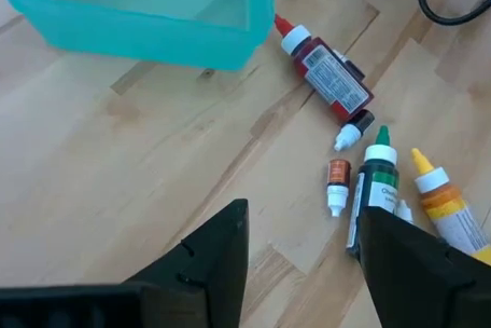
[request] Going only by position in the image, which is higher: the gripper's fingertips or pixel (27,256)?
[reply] The gripper's fingertips
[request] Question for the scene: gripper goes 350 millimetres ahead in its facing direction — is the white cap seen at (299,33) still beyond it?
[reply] No
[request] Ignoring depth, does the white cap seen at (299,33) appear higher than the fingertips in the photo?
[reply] Yes
